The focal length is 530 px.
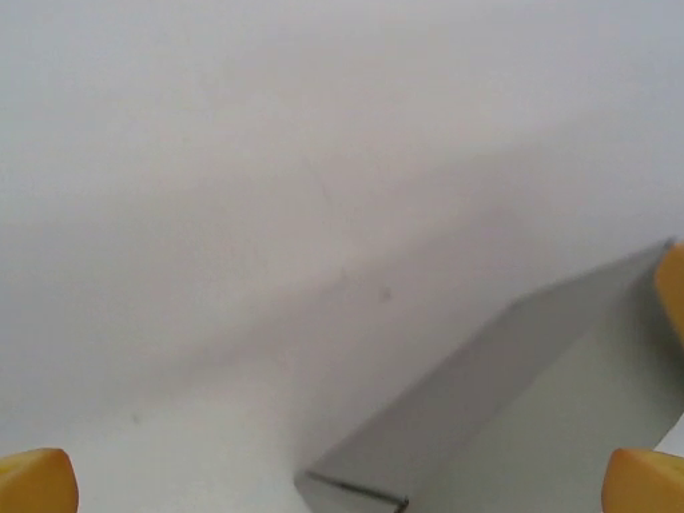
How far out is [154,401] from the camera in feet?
0.702

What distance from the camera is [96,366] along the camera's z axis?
211 millimetres

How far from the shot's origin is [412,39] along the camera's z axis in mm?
320

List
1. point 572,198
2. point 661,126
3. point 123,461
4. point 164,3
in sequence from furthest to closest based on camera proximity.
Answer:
point 661,126 → point 572,198 → point 164,3 → point 123,461

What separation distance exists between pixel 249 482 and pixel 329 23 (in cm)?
24.6

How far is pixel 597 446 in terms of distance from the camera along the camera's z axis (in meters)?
0.149

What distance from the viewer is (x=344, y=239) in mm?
265

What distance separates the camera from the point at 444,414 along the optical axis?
17.8 centimetres

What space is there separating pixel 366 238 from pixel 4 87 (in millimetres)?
180

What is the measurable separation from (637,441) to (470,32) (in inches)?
10.62

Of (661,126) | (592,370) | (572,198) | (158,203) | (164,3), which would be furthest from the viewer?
(661,126)

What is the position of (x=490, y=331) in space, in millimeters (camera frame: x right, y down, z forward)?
(75, 38, 264)

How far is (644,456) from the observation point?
8.4 cm

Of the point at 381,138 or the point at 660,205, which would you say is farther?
the point at 660,205

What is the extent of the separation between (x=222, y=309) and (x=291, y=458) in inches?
2.86

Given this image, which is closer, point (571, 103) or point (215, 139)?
point (215, 139)

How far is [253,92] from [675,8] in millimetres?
356

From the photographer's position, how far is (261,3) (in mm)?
293

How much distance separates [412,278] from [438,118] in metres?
0.101

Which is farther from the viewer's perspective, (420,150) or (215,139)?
(420,150)

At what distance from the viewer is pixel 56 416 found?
7.91 inches

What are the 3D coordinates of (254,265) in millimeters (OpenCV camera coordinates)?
(-41, 4, 246)

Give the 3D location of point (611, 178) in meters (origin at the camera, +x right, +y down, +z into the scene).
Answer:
(0.173, -0.050, 0.339)
